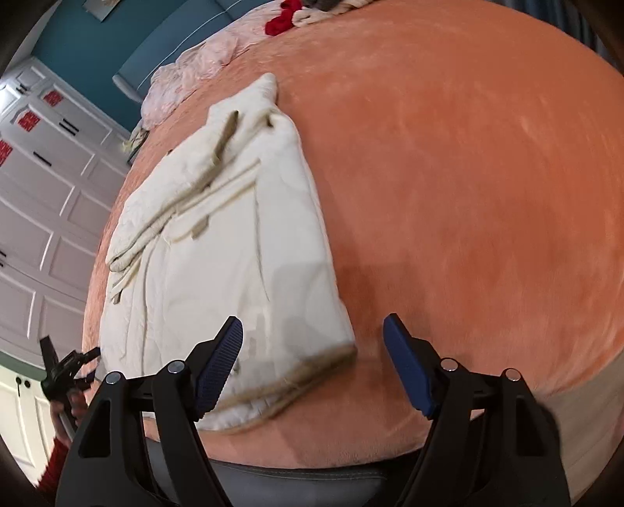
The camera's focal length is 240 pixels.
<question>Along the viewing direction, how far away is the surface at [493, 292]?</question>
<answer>The surface at [493, 292] sits 0.111 m from the camera.</answer>
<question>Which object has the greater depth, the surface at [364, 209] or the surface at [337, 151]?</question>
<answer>In this photo, of the surface at [364, 209] and the surface at [337, 151], the more distant one is the surface at [337, 151].</answer>
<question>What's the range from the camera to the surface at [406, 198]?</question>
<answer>The surface at [406, 198] lies at roughly 0.161 m from the camera.</answer>
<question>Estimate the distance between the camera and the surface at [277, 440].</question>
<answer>The distance from the camera to the surface at [277, 440] is 0.134 m.</answer>
